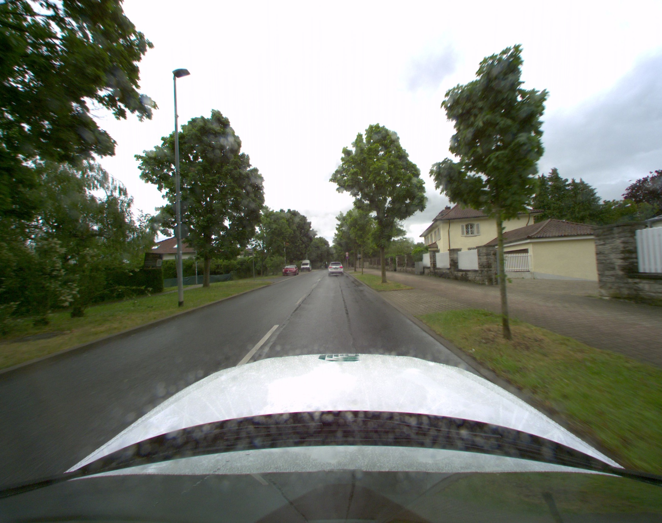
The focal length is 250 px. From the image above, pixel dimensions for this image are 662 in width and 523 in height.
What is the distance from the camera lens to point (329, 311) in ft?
24.4

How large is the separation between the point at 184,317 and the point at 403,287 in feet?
30.3

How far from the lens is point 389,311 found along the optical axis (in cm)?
718

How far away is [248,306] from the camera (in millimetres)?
8573

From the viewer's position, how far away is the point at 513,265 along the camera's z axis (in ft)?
67.2

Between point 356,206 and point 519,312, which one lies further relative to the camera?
point 356,206

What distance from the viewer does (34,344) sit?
4611 millimetres

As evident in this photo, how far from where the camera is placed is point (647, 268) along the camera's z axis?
20.0 feet

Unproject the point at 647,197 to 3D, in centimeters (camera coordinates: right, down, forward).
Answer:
(5591, -1107, 4441)

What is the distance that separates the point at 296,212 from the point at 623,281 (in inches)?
2076

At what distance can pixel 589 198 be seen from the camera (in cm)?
4231

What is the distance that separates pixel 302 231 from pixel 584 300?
161 ft

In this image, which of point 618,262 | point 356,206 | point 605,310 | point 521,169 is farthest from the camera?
point 356,206

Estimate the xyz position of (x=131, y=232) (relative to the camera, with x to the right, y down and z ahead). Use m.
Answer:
(-12.17, -1.65, 14.75)

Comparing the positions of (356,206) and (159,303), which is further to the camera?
(356,206)

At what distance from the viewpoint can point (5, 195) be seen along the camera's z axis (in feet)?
13.8

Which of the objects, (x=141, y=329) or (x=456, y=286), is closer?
(x=141, y=329)

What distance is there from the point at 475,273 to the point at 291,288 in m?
10.1

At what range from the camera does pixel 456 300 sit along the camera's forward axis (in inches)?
311

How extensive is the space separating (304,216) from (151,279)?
4067 cm

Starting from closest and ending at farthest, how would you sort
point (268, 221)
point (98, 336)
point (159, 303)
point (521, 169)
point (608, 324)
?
point (521, 169) → point (608, 324) → point (98, 336) → point (159, 303) → point (268, 221)

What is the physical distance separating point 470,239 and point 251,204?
27.3 meters

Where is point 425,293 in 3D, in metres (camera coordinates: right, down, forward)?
(3.58, 1.32, 9.88)
